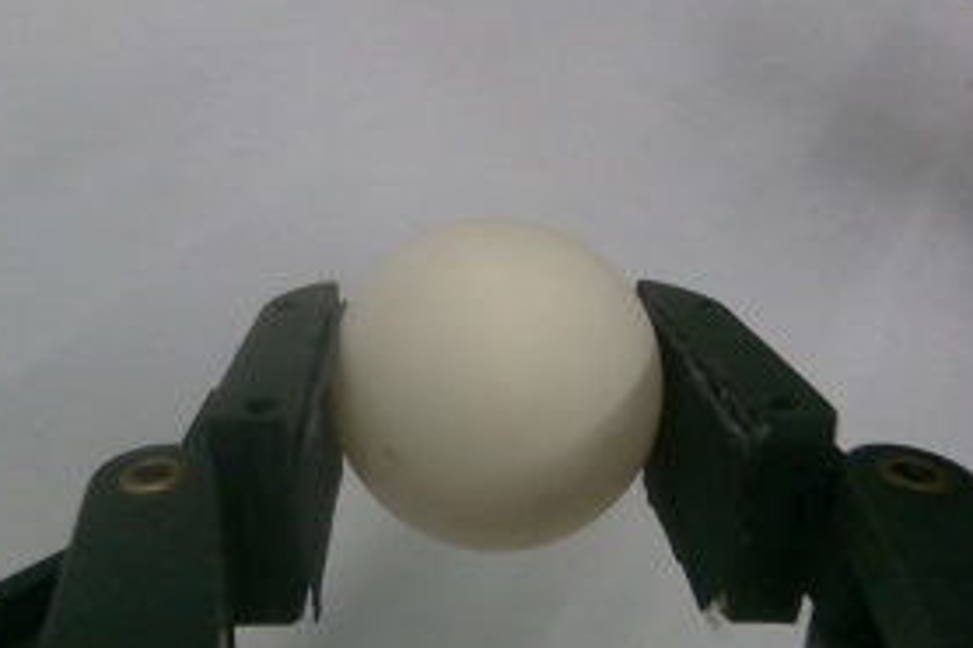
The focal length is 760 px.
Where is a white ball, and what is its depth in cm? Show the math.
Position in the image: (498, 359)
Edges: (497, 222), (497, 548)
Size in pixels = 548 - 222 = 326 px
True size: about 3.4 cm
Distance = focal length * true size / size in pixels = 760 * 3.4 / 326 = 7.9 cm
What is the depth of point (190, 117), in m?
0.206
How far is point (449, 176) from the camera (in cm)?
21.9
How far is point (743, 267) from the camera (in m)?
0.231
